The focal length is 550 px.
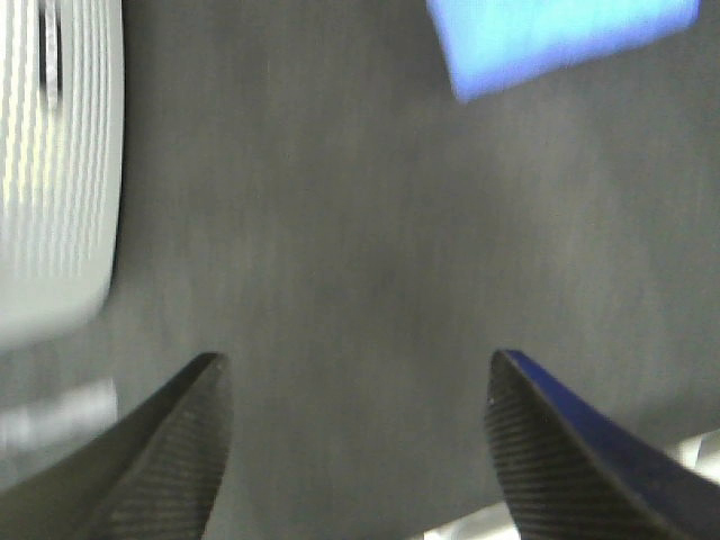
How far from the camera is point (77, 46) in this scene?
1.102ft

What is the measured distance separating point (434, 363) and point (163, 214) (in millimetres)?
220

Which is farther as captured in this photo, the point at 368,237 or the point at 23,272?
the point at 368,237

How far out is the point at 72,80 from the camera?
0.33m

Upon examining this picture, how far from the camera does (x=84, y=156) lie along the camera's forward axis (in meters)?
0.34

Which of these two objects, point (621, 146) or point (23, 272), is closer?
point (23, 272)

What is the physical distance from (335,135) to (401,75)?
6.3 centimetres

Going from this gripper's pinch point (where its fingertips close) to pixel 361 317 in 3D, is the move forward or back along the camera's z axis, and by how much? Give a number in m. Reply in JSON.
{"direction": "forward", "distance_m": 0.269}

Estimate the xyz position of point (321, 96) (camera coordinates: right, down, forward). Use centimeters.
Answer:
(-2.6, -10.7, 40.0)

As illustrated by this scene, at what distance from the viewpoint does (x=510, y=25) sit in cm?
36.8

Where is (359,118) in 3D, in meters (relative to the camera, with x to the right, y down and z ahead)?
(0.001, -0.091, 0.398)

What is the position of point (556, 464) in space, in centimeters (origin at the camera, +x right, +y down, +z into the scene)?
(3.1, 3.4, 8.7)

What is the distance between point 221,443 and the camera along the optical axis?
11.1 cm

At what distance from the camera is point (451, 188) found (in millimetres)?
391

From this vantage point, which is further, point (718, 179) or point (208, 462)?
point (718, 179)

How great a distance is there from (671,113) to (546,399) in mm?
364

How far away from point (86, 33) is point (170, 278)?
0.17 meters

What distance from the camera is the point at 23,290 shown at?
0.970 ft

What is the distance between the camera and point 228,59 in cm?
40.5

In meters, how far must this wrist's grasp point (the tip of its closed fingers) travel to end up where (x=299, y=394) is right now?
0.28

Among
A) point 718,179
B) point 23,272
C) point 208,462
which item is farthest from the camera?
point 718,179

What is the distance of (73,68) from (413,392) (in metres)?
0.30

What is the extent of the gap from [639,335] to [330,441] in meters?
0.22

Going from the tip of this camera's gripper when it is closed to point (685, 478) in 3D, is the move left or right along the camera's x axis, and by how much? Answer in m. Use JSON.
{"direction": "right", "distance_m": 0.042}

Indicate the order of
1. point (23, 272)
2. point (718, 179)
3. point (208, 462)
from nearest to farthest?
point (208, 462) → point (23, 272) → point (718, 179)

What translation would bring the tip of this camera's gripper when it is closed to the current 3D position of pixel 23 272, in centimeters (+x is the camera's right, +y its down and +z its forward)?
(-17.4, -1.7, 17.1)

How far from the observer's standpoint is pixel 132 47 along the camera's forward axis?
410mm
